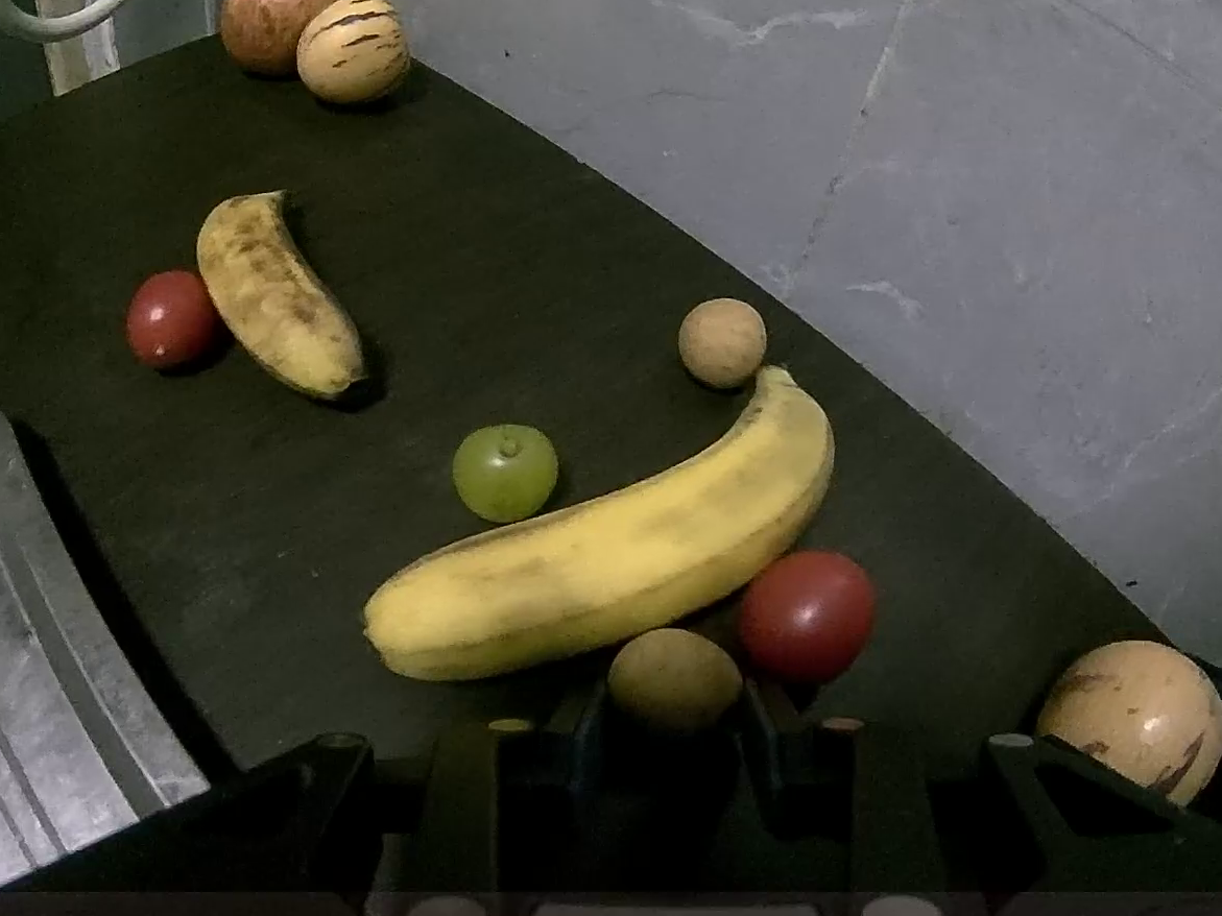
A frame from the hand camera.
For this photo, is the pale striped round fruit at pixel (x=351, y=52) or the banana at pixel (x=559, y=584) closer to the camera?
The banana.

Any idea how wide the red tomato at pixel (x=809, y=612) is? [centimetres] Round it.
~3 cm.

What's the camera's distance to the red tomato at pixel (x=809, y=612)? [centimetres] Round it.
~16 cm.

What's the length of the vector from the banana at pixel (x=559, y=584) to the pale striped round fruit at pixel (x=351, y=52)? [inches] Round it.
~10 in.

